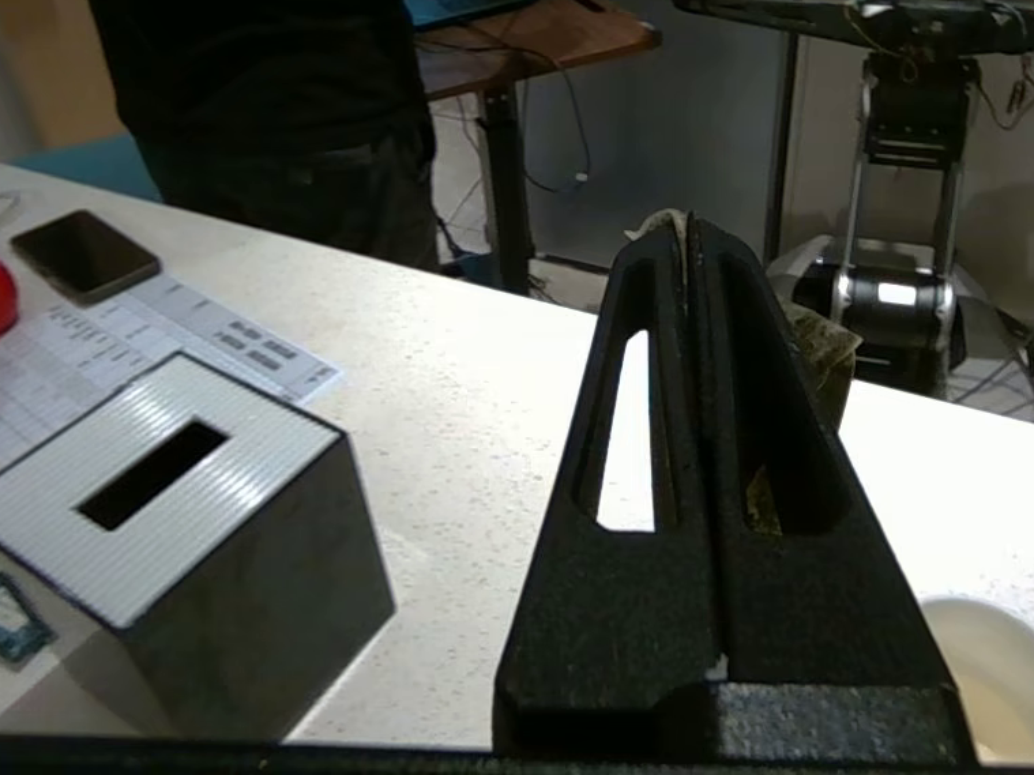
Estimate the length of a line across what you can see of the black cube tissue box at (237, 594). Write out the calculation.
Real size ≈ 19.8 cm
Endpoints: (100, 406), (315, 701)
Size in the image = √((315 - 100)² + (701 - 406)²) = 365 px
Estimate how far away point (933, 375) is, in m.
1.36
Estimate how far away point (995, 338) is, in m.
1.58
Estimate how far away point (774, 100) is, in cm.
168.2
